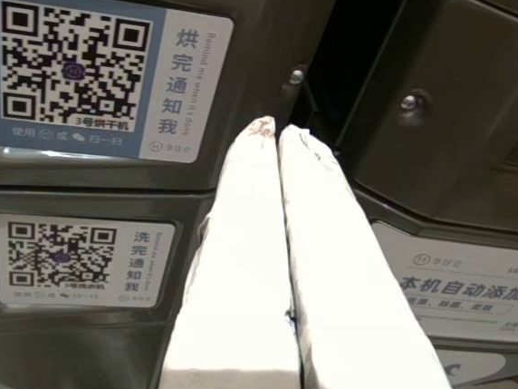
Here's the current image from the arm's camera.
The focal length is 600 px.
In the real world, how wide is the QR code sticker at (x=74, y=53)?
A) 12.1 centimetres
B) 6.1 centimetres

B) 6.1 centimetres

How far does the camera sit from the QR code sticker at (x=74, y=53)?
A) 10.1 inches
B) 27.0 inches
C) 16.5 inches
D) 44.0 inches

A) 10.1 inches

